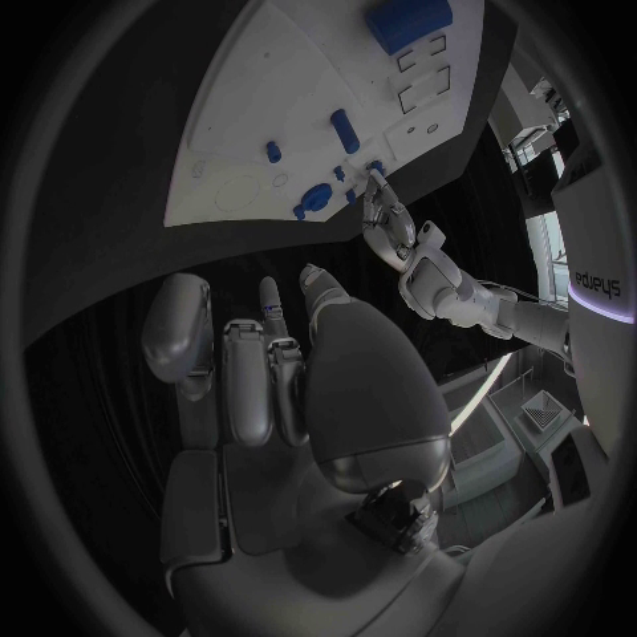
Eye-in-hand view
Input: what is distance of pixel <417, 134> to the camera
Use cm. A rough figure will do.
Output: about 20 centimetres
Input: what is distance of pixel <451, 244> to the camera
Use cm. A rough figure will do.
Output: about 116 centimetres
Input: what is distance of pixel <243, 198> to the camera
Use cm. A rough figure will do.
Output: about 21 centimetres
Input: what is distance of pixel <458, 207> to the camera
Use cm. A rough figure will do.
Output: about 107 centimetres
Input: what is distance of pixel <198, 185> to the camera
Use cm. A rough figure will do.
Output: about 15 centimetres
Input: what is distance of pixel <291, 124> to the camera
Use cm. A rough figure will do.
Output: about 13 centimetres
